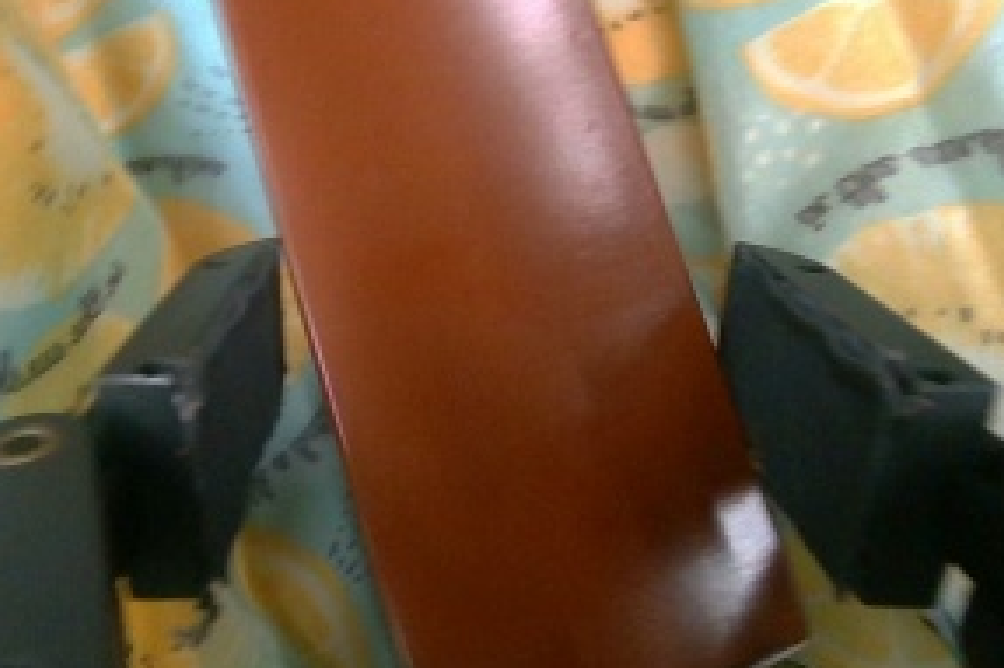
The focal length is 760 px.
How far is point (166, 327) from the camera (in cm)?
7.8
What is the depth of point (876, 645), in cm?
8.1
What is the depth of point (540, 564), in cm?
8.5
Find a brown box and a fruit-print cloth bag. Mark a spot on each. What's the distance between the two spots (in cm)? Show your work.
Brown box: at (484, 246), depth ≈ 9.1 cm
Fruit-print cloth bag: at (890, 106), depth ≈ 9.8 cm
Gap across the image ≈ 5.6 cm
Depth gap = 9.8 - 9.1 = 0.7 cm
Total distance = √(gap across the image² + depth gap²) = √(5.6² + 0.7²) = 5.6 cm
